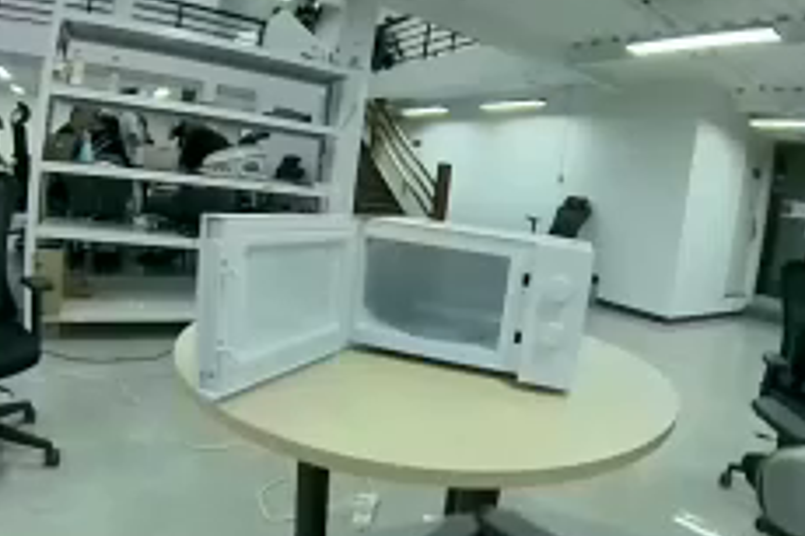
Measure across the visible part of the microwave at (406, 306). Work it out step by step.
Actual size ≈ 58.6 cm
Edges: (197, 306), (586, 306)
Apparent size = 586 - 197 = 389 px
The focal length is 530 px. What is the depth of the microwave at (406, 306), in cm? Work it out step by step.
Distance from the camera = focal length * actual size / apparent size = 530 * 58.6 / 389 = 79.8 cm
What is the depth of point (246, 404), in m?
0.681
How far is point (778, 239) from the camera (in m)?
5.586
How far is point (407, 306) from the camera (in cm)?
104.8
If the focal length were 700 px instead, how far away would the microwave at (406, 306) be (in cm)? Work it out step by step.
Distance from the camera = focal length * actual size / apparent size = 700 * 58.6 / 389 = 105.4 cm
